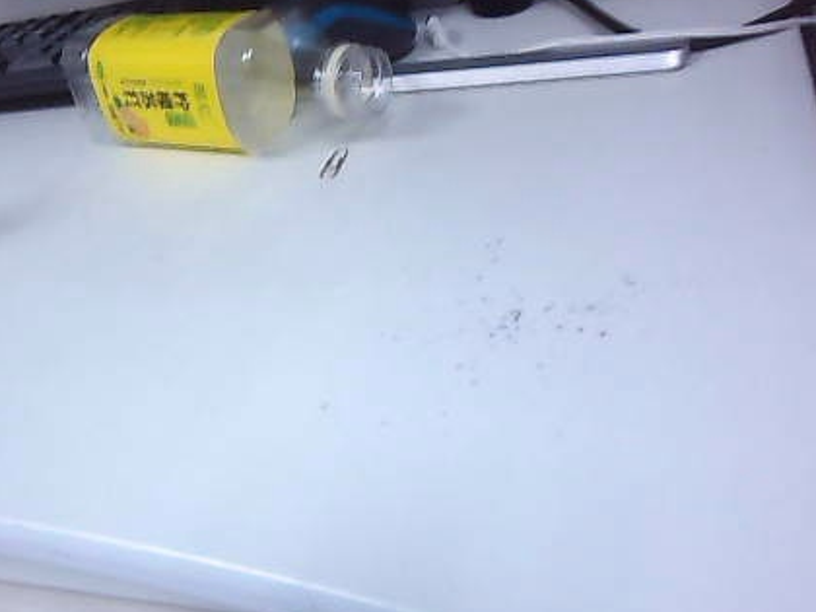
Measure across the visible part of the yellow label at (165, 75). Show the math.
Real span ≈ 6.3 cm
Edges: (161, 145), (170, 13)
Span in the image = √((170 - 161)² + (145 - 13)²) = 132 px
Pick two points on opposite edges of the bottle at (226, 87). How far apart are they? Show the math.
Real span ≈ 6.3 cm
Edges: (224, 11), (228, 151)
Span in the image = √((228 - 224)² + (151 - 11)²) = 140 px
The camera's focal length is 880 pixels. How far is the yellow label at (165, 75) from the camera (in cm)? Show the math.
Depth = focal length × real span / span in the image = 880 × 6.3 / 132 = 42.0 cm
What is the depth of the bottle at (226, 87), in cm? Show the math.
Depth = focal length × real span / span in the image = 880 × 6.3 / 140 = 39.6 cm
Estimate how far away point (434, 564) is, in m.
0.214
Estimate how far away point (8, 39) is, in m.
0.605
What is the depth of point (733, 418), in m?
0.231
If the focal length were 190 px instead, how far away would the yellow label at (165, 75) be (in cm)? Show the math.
Depth = focal length × real span / span in the image = 190 × 6.3 / 132 = 9.1 cm
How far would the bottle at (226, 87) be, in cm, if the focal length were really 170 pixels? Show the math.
Depth = focal length × real span / span in the image = 170 × 6.3 / 140 = 7.7 cm
